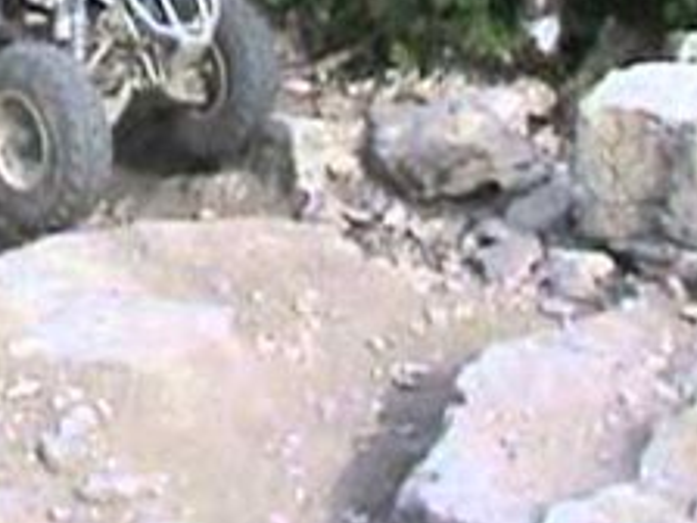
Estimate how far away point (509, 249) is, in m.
5.664
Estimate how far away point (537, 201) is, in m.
5.867
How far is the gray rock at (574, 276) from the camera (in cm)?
547.7
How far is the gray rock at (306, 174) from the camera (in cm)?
640.2
